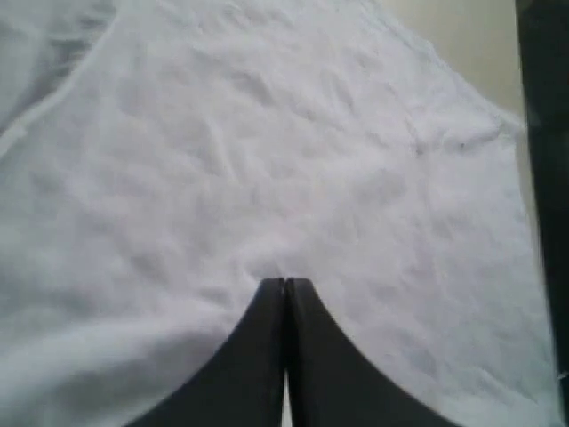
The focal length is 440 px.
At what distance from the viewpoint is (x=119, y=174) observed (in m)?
0.18

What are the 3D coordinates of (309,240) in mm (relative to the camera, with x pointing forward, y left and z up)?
(232, -14, -25)

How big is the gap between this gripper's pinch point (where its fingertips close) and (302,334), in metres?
0.03

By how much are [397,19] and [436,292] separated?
0.24 m

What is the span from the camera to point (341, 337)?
0.282ft

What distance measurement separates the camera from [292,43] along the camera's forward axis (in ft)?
0.95

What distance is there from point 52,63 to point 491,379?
0.960ft

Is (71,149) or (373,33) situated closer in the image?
(71,149)

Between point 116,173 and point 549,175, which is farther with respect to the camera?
point 549,175

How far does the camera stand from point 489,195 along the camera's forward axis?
36.0 cm

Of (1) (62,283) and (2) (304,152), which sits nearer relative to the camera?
(1) (62,283)

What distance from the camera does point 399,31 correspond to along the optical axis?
15.02 inches

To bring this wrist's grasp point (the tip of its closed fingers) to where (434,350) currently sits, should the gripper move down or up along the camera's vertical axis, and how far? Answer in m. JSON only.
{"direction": "down", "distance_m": 0.058}

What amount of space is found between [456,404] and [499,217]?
0.17 meters

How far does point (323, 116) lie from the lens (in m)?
0.28

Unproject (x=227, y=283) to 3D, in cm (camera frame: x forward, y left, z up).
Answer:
(19.2, 2.4, -3.9)

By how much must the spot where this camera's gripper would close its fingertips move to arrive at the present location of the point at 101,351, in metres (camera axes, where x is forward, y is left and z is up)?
(0.028, 0.062, -0.021)

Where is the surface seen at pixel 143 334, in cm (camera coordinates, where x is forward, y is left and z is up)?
(16.0, 5.1, -5.1)

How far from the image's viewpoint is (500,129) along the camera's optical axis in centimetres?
42.0

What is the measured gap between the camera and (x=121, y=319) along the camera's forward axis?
0.16 metres

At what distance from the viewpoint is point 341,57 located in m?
0.32

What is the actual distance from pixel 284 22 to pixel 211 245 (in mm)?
171

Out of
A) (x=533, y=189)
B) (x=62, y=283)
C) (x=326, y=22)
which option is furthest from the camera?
(x=533, y=189)

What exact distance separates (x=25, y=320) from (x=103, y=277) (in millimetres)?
27

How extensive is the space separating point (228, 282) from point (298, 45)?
0.17 meters

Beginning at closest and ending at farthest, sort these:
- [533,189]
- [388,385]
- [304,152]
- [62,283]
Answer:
[388,385] < [62,283] < [304,152] < [533,189]

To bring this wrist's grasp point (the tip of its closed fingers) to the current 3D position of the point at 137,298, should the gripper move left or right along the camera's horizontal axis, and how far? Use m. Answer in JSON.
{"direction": "left", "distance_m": 0.056}
